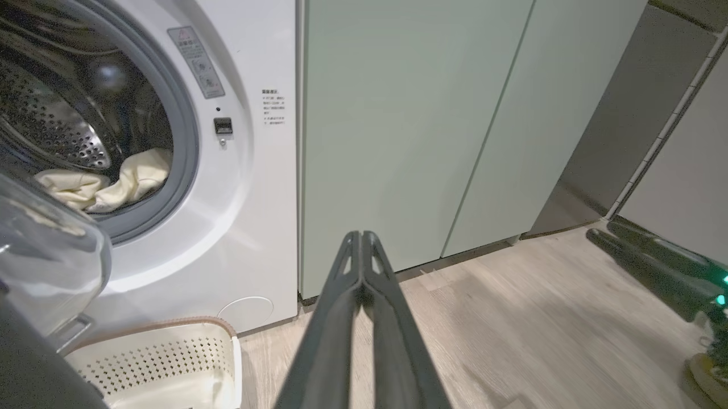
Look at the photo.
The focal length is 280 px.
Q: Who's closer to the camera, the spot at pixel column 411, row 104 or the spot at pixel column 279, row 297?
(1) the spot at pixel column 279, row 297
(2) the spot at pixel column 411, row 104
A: 2
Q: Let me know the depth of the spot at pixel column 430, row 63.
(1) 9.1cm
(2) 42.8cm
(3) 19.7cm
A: 2
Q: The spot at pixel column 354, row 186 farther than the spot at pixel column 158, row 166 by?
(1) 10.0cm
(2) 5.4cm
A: 1
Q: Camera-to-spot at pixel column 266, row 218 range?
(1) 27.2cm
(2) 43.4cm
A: 2
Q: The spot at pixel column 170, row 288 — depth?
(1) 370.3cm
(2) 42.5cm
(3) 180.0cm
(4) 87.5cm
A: 2
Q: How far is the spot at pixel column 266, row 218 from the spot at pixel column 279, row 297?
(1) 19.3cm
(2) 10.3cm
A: 1
